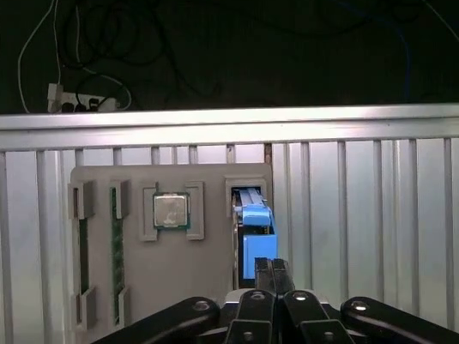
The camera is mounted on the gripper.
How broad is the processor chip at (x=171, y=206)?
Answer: ~0.035 metres
